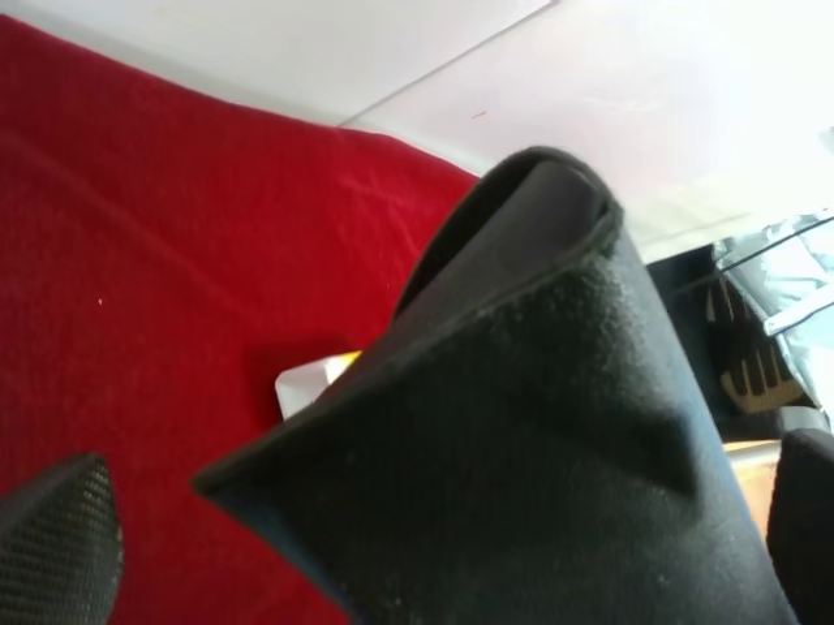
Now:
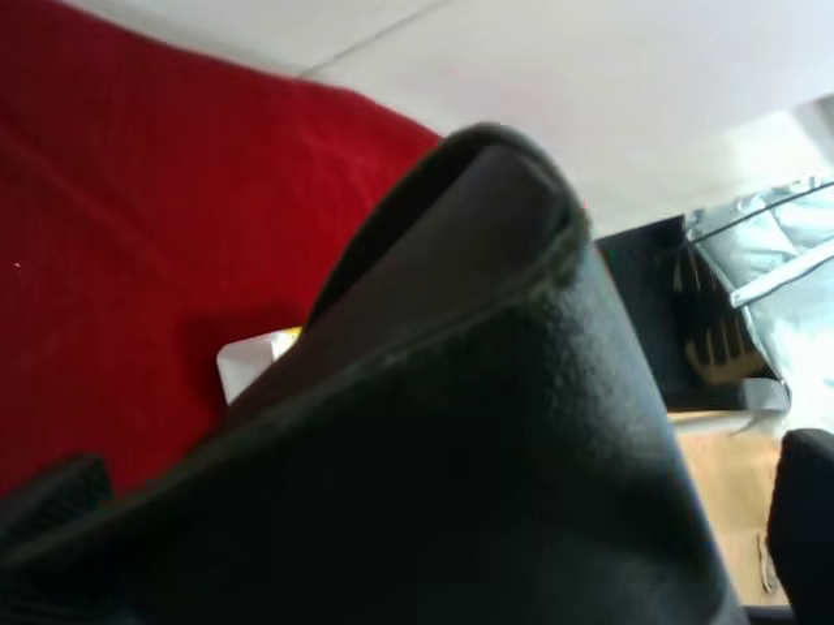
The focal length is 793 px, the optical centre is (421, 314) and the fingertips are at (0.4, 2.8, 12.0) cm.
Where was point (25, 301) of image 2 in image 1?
[107, 333]
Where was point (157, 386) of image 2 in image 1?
[223, 409]
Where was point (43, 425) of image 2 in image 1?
[127, 445]
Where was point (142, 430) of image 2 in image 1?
[212, 449]
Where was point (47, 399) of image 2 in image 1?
[129, 421]
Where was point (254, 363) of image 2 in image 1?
[308, 386]
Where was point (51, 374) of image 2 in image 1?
[132, 399]
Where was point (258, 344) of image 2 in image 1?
[312, 369]
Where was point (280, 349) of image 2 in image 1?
[333, 371]
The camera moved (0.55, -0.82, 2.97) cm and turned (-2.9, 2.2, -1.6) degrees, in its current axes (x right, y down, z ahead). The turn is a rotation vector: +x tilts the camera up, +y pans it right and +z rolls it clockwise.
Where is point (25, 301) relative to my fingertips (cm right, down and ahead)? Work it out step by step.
Match in image 1: (107, 333)
Lens distortion: small
With the camera's turn undone = (107, 333) rotated by (2.9, -2.2, 1.6) degrees = (71, 283)
Shift in x = 71 - 25 = 46 px
Pixels from centre = 71 - 421 = -350 px
Depth = (focal length * move right - pixels from centre * move ahead) / shift = (793 * 0.55 - (-350) * 2.97) / 46 = (436.15 - (-1039.5)) / 46 = 1475.65 / 46 = 32.1 cm
Right of the camera: about -15.9 cm
Down from the camera: about -0.5 cm
Offset = (right, down, depth) - fingertips = (-15.9, -0.5, 32.1) - (0.4, 2.8, 12.0) = (-16.3, -3.3, 20.1) cm
Between the fingers? no
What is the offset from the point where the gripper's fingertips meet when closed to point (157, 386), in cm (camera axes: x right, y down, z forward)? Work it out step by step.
Match in image 1: (223, 409)
Lens distortion: small
With the camera's turn undone = (223, 409) rotated by (2.9, -2.2, 1.6) degrees = (189, 363)
Shift in x = 189 - 157 = 32 px
Pixels from centre = 189 - 421 = -232 px
Depth = (focal length * move right - pixels from centre * move ahead) / shift = (793 * 0.55 - (-232) * 2.97) / 32 = (436.15 - (-689.04)) / 32 = 1125.19 / 32 = 35.2 cm
Right of the camera = (x - centre x) * depth / focal length = (157 - 421) * 35.2 / 793 = -11.7 cm
Down from the camera = (y - centre y) * depth / focal length = (386 - 314) * 35.2 / 793 = 3.2 cm
Offset = (right, down, depth) - fingertips = (-11.7, 3.2, 35.2) - (0.4, 2.8, 12.0) = (-12.1, 0.4, 23.2) cm
Between the fingers? no
